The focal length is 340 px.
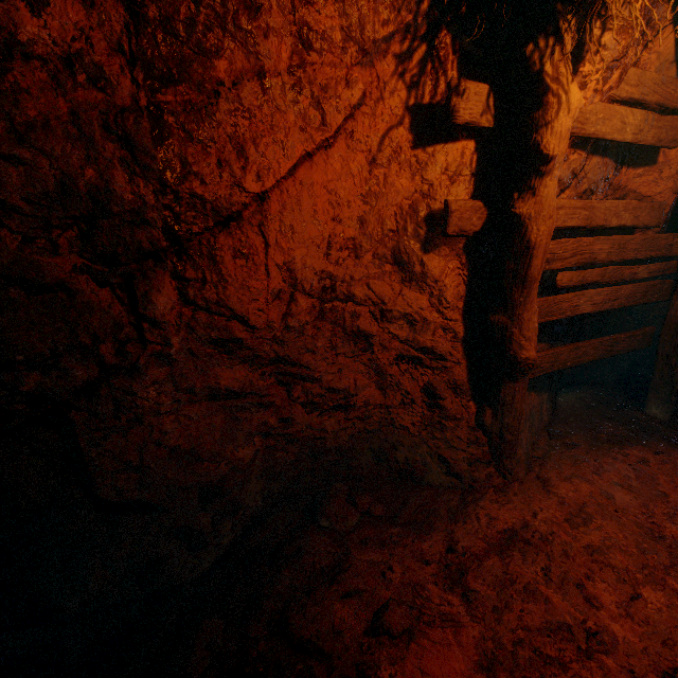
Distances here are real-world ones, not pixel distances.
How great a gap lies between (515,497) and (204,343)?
2704 mm

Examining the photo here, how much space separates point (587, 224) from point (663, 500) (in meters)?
2.40

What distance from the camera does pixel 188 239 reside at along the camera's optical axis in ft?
6.47

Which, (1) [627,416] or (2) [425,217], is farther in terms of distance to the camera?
(1) [627,416]

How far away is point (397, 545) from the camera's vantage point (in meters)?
2.48

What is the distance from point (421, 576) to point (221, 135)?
298 centimetres

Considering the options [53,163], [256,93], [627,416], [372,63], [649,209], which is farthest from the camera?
[627,416]

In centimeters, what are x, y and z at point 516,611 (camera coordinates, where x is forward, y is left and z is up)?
(200, -105, -161)

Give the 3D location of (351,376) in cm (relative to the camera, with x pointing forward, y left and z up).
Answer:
(290, -10, -32)

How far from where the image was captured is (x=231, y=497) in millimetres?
2477

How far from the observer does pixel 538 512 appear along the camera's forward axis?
2619mm

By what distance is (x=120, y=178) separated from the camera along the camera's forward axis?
180 cm

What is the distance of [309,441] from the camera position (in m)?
2.93

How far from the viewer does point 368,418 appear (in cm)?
306

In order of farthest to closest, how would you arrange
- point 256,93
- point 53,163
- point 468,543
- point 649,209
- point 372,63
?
point 649,209 > point 468,543 > point 372,63 > point 256,93 > point 53,163

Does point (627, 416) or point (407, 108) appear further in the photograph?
point (627, 416)

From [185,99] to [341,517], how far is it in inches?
114

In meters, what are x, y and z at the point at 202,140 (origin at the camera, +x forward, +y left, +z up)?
(1.88, 0.76, 1.10)

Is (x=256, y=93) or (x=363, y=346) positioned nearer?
(x=256, y=93)

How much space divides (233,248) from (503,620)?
2.69 meters

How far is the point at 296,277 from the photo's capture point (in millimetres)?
2303

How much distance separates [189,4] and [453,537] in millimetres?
3645

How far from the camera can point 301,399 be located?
2.82 metres
